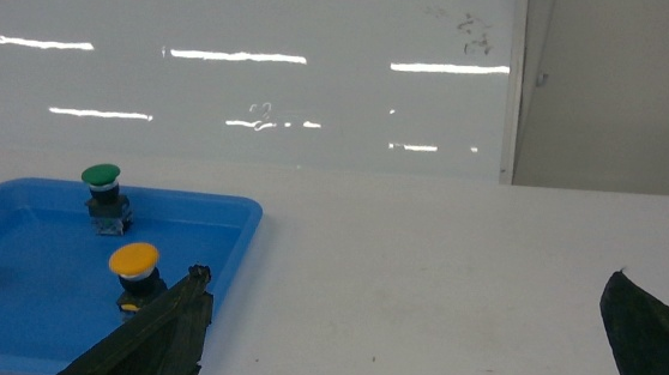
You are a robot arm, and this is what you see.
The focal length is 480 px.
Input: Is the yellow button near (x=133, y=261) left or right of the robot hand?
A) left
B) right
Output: A
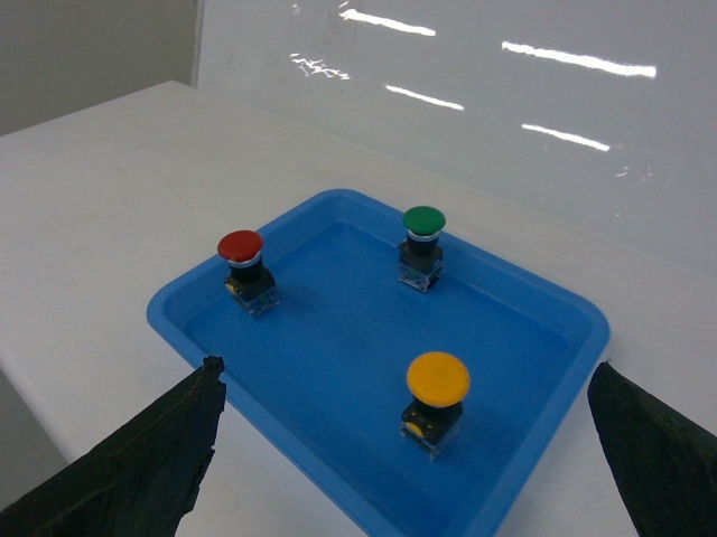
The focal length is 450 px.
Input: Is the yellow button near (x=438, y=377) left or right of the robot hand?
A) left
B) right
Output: B
